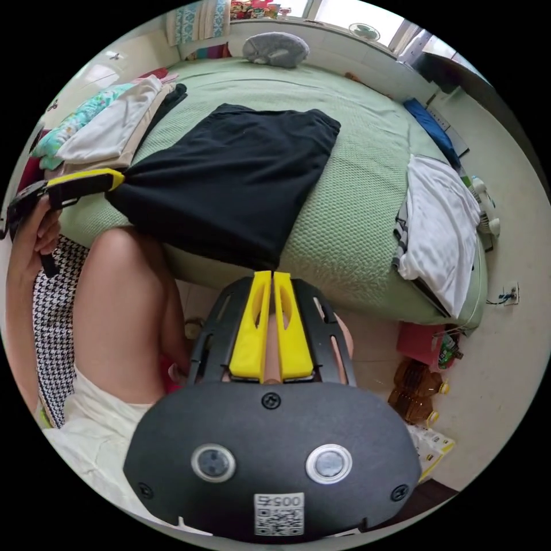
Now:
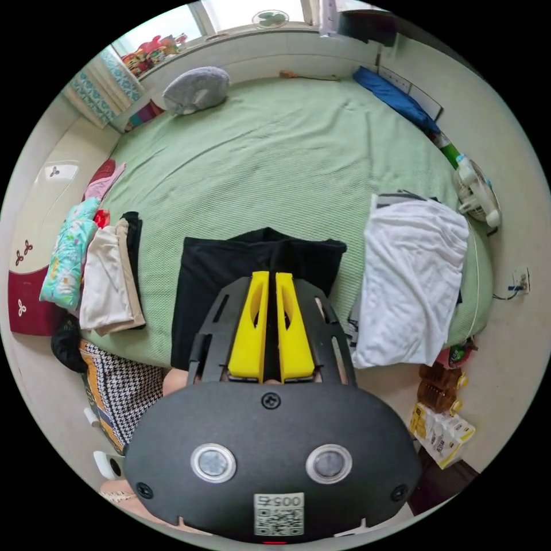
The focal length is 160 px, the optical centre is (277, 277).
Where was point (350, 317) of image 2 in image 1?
[398, 218]
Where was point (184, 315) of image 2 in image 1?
[195, 154]
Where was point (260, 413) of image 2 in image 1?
on the gripper
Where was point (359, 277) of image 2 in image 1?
[403, 194]
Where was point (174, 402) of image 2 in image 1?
on the gripper
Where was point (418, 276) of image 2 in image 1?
[451, 209]
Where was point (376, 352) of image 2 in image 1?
[427, 260]
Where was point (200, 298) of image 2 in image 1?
[228, 142]
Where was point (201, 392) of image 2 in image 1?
on the gripper
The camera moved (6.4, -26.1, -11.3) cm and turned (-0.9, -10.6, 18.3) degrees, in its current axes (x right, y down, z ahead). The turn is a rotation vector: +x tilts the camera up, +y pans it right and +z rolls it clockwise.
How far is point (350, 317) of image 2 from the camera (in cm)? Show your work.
In image 1: (398, 218)
Lens distortion: too large to triangulate
Depth: about 29.9 cm
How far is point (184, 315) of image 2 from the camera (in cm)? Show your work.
In image 1: (195, 154)
Lens distortion: too large to triangulate
Depth: about 34.7 cm
